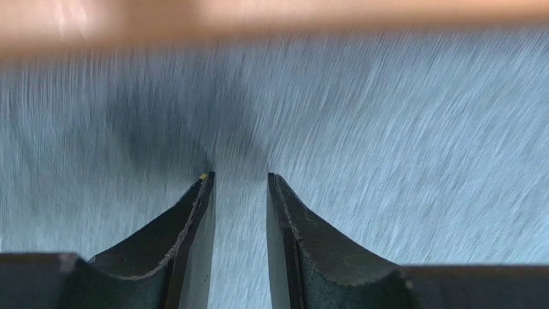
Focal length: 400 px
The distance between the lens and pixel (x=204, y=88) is 139mm.
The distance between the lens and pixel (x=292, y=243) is 88mm.
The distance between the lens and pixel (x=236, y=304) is 199mm.
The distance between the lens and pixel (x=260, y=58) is 139mm.
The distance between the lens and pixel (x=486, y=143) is 192mm.
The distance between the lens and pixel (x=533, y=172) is 212mm.
